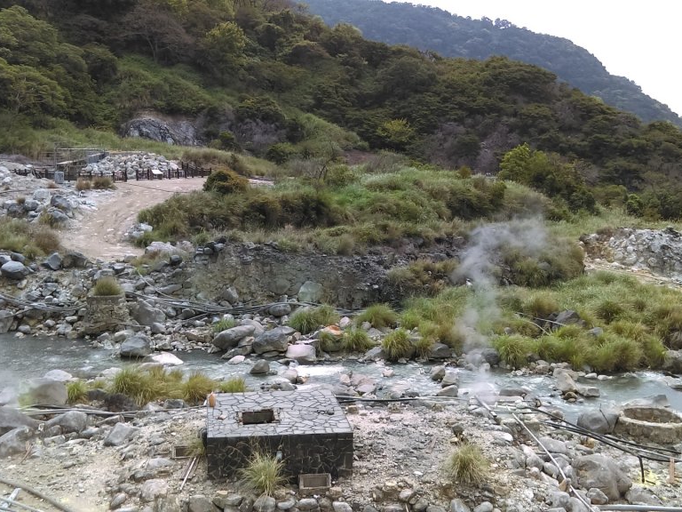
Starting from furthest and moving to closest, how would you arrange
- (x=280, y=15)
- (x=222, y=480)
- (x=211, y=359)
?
(x=280, y=15) → (x=211, y=359) → (x=222, y=480)

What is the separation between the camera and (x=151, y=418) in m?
6.28

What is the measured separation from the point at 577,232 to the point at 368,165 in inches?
334

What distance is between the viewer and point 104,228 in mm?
15031

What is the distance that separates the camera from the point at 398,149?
34.4 m

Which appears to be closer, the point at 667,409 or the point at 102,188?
the point at 667,409

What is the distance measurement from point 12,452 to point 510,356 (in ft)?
22.7

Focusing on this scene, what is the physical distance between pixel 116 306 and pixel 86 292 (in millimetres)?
1135

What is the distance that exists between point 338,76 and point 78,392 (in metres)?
35.8

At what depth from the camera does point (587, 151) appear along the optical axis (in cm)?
3346

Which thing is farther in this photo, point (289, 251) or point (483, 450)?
point (289, 251)

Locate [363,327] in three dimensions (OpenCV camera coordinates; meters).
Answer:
(0.41, 1.28, 11.08)

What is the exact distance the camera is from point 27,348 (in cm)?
1003

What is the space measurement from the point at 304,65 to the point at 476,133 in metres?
13.0

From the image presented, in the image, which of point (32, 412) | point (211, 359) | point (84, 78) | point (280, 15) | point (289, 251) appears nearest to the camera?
point (32, 412)

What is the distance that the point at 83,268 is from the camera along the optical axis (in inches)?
491

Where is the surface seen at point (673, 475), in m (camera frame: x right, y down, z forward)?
(3.20, 2.11, 5.84)

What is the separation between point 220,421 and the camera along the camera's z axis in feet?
16.9

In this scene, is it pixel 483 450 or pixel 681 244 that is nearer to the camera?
pixel 483 450

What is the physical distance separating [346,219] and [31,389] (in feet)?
33.9

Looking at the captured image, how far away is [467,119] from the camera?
36.7 m

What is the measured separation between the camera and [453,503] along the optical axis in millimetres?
4644

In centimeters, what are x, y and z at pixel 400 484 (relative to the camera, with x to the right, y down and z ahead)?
(47, 180, 487)
